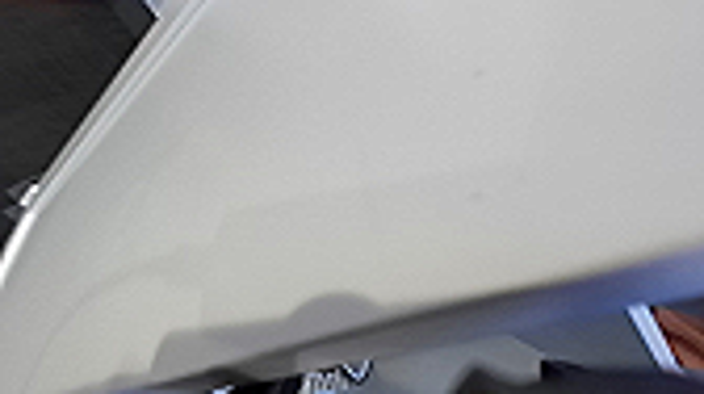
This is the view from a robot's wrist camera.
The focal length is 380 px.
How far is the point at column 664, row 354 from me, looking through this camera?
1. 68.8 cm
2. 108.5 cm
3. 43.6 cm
3. 43.6 cm
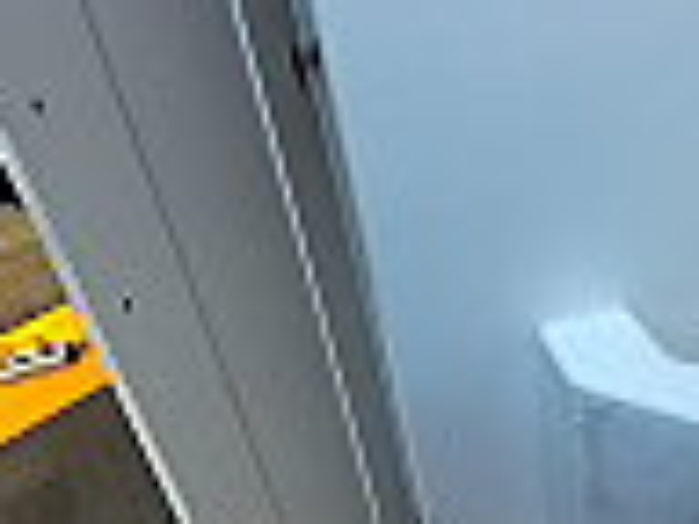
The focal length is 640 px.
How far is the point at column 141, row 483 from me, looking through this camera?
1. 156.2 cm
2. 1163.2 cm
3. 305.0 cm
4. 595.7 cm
1. 156.2 cm
